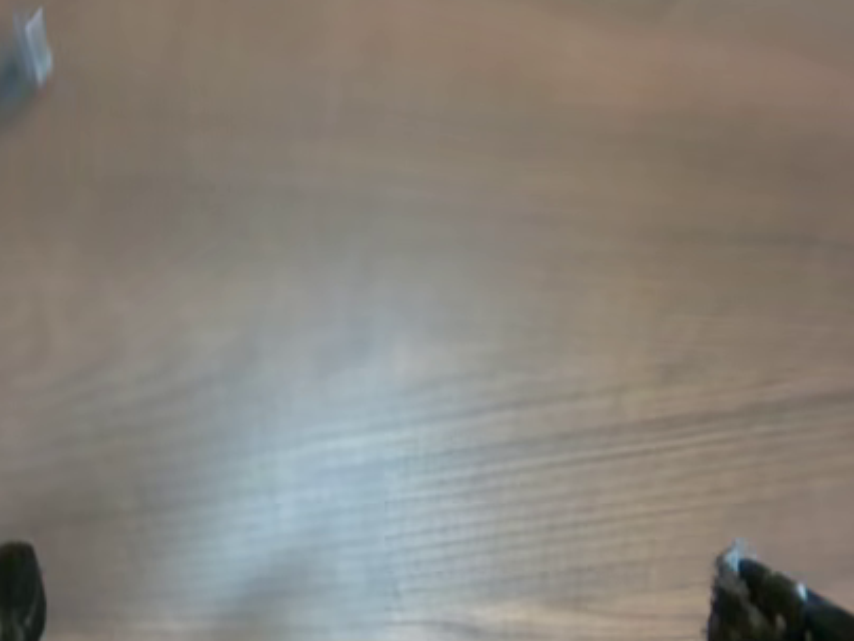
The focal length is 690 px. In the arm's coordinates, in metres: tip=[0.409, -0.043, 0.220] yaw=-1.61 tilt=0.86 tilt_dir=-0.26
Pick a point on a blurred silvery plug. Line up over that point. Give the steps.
Blurred silvery plug: pixel (26, 51)
Going straight down, the gripper lands at: (255, 604)
Offset right in the picture: about -0.137 m
Offset up in the picture: about 0.265 m
Picture right, in the arm's axes = (cos(yaw), sin(yaw)) = (cos(-1.61), sin(-1.61)) = (-0.039, -0.999)
Picture up, in the arm's axes = (-sin(yaw), cos(yaw)) = (0.999, -0.039)
Move = offset right * picture right + offset up * picture up = -0.137 * (-0.039, -0.999) + 0.265 * (0.999, -0.039) = (0.270, 0.127) m
Goal = tip + move = (0.409, -0.043) + (0.270, 0.127) = (0.679, 0.084) m
Distance to move = sqrt(0.270^2 + 0.127^2) = 0.298 m
Lined up already (within 0.02 m)? 0.298 >= 0.02, so no
